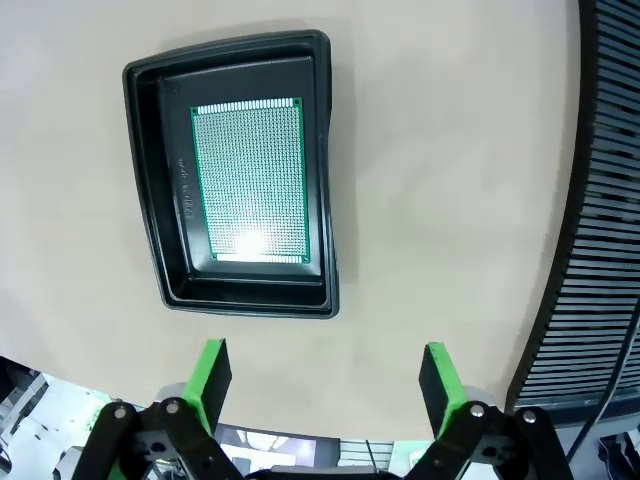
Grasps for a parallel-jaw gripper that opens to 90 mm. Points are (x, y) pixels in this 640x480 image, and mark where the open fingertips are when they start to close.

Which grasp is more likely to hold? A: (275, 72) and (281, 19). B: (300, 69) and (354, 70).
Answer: A

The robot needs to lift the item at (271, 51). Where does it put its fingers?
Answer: [[135, 198], [194, 177]]

